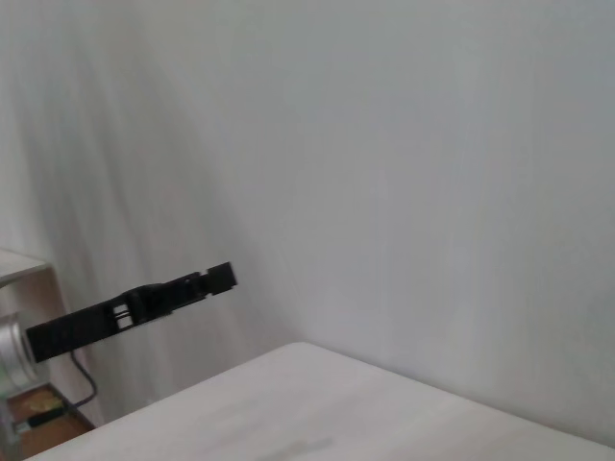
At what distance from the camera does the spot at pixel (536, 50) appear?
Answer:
The camera is 48.0 centimeters from the spot at pixel (536, 50).
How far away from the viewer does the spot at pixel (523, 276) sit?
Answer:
About 54.8 centimeters from the camera.
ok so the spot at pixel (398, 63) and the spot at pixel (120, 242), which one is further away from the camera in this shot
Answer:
The spot at pixel (120, 242) is the farther one.
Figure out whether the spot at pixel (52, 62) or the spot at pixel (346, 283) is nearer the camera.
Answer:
The spot at pixel (346, 283), I think.
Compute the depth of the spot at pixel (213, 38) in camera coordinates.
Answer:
The camera is 81.2 centimeters from the spot at pixel (213, 38).
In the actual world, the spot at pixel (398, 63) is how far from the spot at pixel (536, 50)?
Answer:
It comes to 14.7 centimeters.
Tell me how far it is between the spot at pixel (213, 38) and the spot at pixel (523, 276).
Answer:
About 52.7 centimeters apart.
